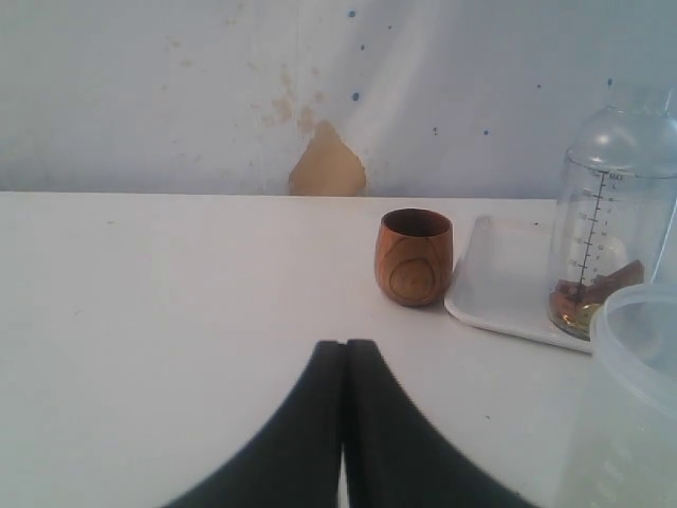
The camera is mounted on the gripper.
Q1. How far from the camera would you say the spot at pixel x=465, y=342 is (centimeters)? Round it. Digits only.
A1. 38

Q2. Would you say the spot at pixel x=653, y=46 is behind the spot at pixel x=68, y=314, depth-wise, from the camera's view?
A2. Yes.

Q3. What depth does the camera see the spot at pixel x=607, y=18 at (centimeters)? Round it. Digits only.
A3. 56

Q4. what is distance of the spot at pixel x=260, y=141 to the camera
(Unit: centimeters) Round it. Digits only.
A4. 63

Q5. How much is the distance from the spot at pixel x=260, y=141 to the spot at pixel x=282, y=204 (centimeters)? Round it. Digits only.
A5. 8

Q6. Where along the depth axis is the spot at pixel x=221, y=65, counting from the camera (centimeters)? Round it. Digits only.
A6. 59

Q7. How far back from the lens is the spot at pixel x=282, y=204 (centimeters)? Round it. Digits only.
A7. 62

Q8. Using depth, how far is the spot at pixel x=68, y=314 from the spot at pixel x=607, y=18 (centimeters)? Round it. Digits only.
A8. 60

